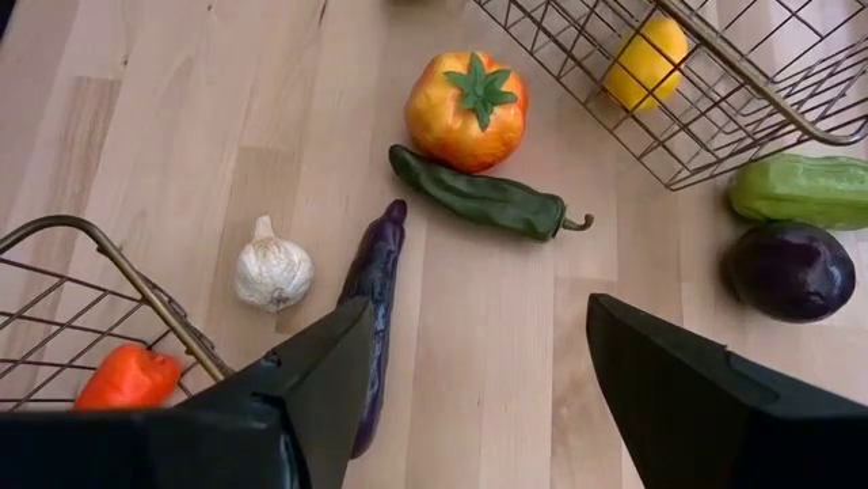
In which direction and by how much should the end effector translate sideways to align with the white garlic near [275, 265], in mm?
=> 105mm left, more or less.
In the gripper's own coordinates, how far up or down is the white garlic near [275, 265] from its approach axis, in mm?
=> The gripper should go 47mm down.
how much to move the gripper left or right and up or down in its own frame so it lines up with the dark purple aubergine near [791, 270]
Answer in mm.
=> Move 219mm right and 59mm down.
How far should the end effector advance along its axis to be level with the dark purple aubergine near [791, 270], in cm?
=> Still 16.2cm.
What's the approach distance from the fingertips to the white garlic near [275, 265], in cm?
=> 14.3cm or so.
